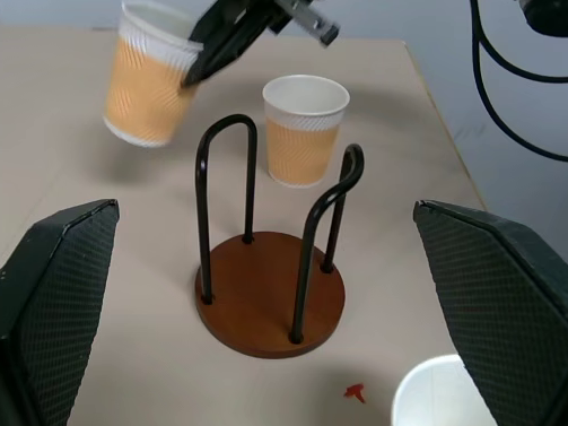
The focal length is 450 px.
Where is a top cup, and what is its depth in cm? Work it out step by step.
Location: (147, 100)
Edges: (142, 146), (165, 6)
Span in pixels = sqrt((165 - 142)^2 + (146 - 6)^2) = 142 px
Physical span ≈ 10.6 cm
Distance = focal length * physical span / span in pixels = 450 * 10.6 / 142 = 33.6 cm
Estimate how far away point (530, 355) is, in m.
0.066
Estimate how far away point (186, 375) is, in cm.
27.2
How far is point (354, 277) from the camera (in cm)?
32.8
